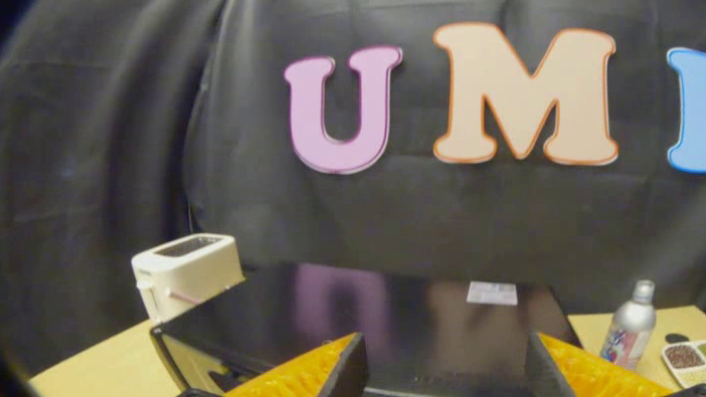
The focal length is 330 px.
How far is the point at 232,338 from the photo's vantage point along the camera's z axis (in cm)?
22.5

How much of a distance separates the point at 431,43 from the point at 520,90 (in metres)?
0.20

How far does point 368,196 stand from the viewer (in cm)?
64.7

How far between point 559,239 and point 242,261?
759mm

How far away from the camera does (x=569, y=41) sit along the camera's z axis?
0.43 metres

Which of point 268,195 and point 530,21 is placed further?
point 268,195

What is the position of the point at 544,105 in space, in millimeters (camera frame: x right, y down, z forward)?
(316, -192, 475)

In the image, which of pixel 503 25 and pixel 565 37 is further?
pixel 503 25

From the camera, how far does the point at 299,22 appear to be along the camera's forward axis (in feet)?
2.26

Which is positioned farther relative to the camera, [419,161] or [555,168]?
[419,161]

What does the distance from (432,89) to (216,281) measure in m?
0.57

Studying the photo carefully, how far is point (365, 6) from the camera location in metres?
0.61

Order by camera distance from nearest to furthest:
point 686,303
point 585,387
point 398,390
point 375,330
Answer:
point 585,387 < point 398,390 < point 375,330 < point 686,303

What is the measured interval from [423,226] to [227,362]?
478 millimetres

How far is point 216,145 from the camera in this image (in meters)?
0.82

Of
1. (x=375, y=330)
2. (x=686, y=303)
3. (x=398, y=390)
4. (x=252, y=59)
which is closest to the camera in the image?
(x=398, y=390)

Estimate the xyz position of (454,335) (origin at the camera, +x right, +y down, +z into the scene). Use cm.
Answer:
(6.8, 11.6, 21.5)

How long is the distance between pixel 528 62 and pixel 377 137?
0.32m

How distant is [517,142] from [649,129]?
26.1 centimetres

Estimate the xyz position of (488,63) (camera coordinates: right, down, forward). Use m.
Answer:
(0.222, -0.280, 0.504)

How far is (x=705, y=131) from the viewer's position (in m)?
0.34

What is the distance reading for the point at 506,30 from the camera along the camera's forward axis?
1.594ft

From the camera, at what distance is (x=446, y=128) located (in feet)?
1.83
